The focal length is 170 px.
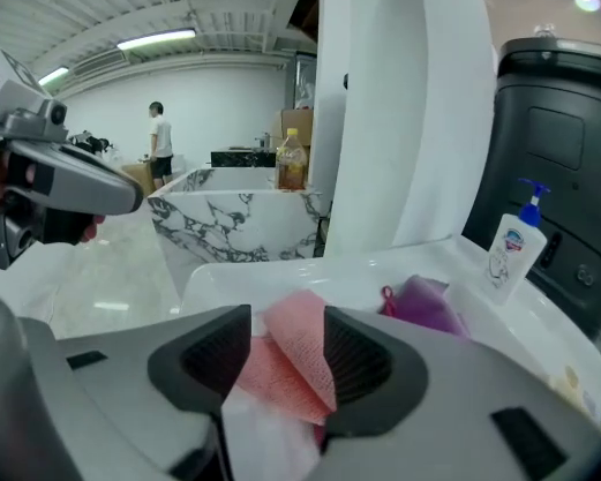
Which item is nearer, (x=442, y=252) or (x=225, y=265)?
(x=225, y=265)

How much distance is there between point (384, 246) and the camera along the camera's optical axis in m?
0.273

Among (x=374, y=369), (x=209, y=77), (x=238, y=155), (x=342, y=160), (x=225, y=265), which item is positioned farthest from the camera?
(x=209, y=77)

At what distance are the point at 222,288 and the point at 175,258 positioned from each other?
366 millimetres

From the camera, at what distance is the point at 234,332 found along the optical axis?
0.079m

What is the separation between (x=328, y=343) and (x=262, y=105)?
3991 mm

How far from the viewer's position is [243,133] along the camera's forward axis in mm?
3062

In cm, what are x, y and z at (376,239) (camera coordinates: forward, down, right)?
(28.9, -0.1, 13.1)

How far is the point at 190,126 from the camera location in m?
2.697

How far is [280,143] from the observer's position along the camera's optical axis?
1.131m

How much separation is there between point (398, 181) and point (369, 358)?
0.241 m

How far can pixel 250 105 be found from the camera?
2807 millimetres

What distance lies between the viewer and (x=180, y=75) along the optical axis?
6.864ft

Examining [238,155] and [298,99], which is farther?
[298,99]

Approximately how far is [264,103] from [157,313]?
380.8cm

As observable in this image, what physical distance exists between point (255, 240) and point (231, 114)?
143.90 inches

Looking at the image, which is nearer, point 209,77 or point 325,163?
point 325,163

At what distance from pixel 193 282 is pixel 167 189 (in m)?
0.379

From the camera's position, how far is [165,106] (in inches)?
91.39

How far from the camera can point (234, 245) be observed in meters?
0.454

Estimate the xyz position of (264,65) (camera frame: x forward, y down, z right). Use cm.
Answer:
(241.5, -345.4, -65.4)

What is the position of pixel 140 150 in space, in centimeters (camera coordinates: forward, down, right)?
(254.7, -186.5, -341.9)

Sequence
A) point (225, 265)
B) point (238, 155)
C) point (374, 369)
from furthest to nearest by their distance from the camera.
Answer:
point (238, 155) > point (225, 265) > point (374, 369)
